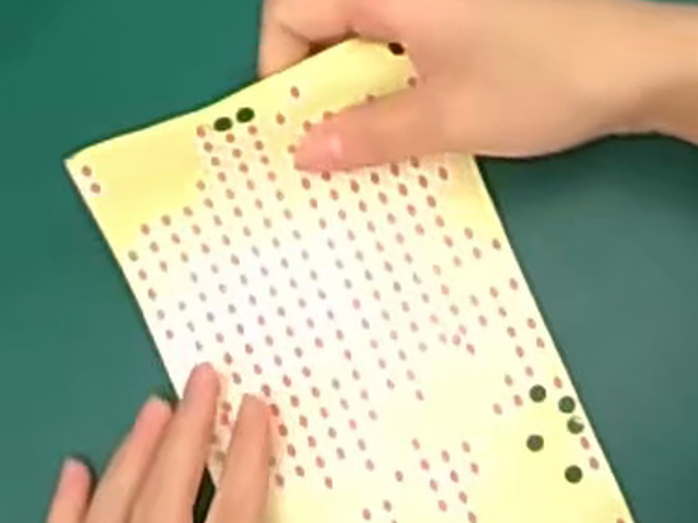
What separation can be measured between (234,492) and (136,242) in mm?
84

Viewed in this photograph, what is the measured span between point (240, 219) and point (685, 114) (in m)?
0.143

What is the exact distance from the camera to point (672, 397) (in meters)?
0.397

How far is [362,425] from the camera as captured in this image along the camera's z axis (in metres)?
0.406

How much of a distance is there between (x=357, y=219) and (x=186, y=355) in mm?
69

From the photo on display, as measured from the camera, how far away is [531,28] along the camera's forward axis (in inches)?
13.36

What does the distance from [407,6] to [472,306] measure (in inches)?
4.02

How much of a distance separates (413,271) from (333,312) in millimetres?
29

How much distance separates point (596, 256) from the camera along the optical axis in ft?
1.320

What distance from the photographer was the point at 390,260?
1.357 ft

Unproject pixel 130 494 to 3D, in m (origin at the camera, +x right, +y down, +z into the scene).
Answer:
(-0.064, 0.069, 0.382)

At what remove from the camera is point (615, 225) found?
400 mm

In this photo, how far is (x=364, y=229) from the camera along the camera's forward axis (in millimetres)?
414

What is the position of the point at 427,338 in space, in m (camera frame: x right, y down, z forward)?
(0.025, 0.025, 0.410)

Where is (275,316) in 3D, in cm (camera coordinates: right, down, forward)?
(-2.3, 1.8, 41.3)

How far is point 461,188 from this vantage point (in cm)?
41.3

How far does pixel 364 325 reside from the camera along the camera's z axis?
0.412 meters

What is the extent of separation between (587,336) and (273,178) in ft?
0.366
